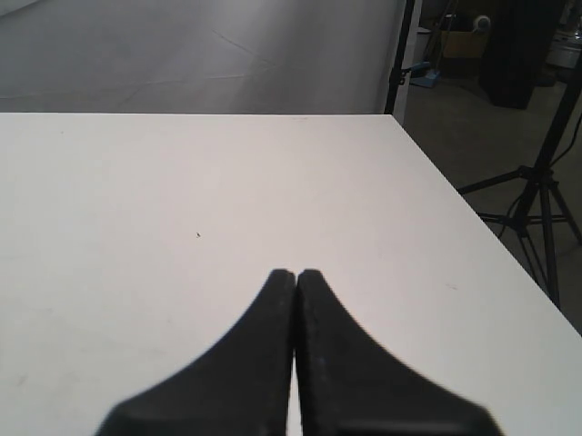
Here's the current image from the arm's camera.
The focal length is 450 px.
As the crow flies, the tripod stand @ (536, 182) to the surface at (528, 115) is 71 in.
When the surface at (366, 163) and the tripod stand @ (536, 182) are compared by camera distance, the farther is the tripod stand @ (536, 182).
The surface at (440, 342) lies at roughly 13 in from the camera.
The surface at (222, 422) is at a depth of 2 in.
A straight line from the surface at (501, 263) to the surface at (211, 205) would be 11 in long.
From the surface at (440, 342) to the surface at (123, 396) it is 9 in.
